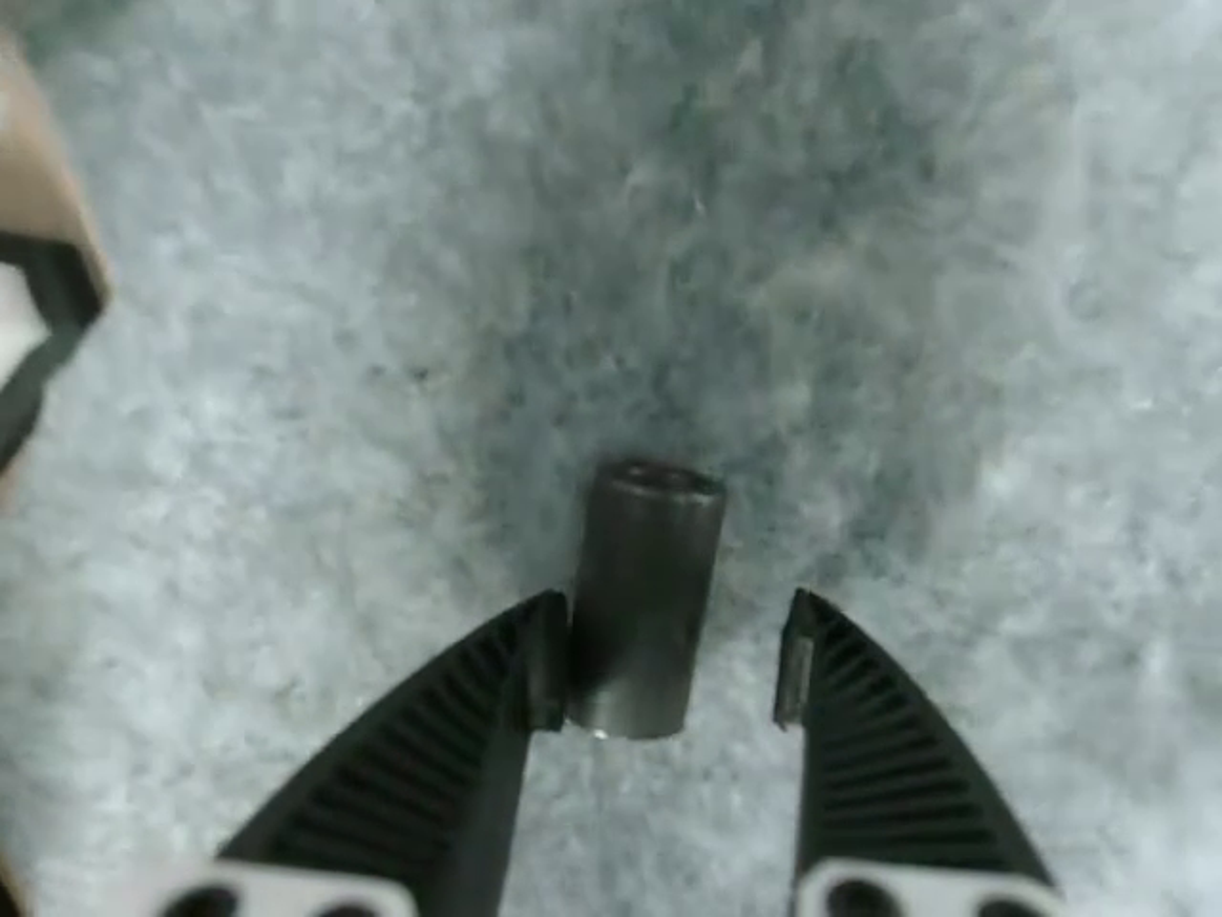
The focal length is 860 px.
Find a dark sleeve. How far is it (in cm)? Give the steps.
Position in the image: (652, 574)
Edge pixels: (614, 735), (663, 463)
Span in the image = sqrt((663 - 614)^2 + (735 - 463)^2) = 276 px
True span: about 3.7 cm
Depth = focal length * true span / span in the image = 860 * 3.7 / 276 = 11.5 cm
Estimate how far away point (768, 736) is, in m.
0.127
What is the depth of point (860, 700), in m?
0.102
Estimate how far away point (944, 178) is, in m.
0.115
